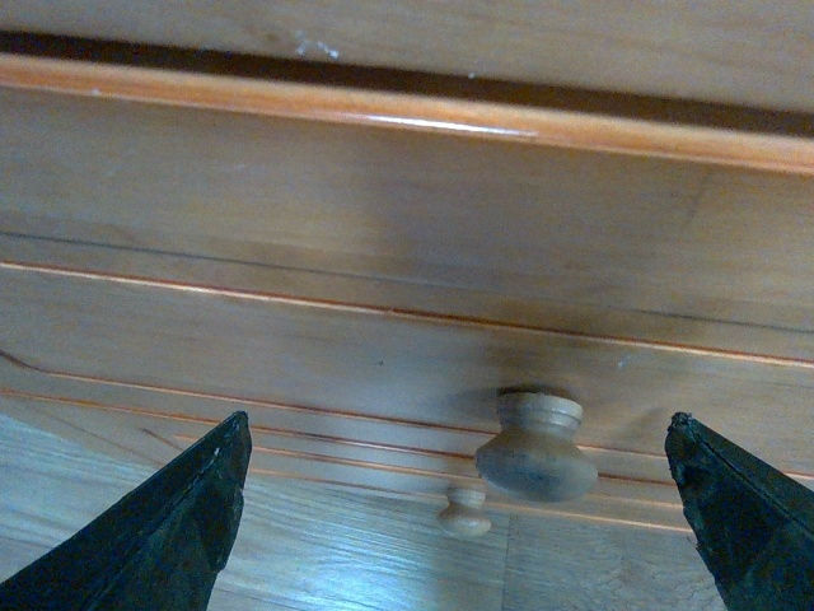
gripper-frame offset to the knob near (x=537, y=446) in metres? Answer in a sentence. My fingers reach the knob near (x=537, y=446) once I move 0.017 m right, 0.002 m down and 0.004 m back.
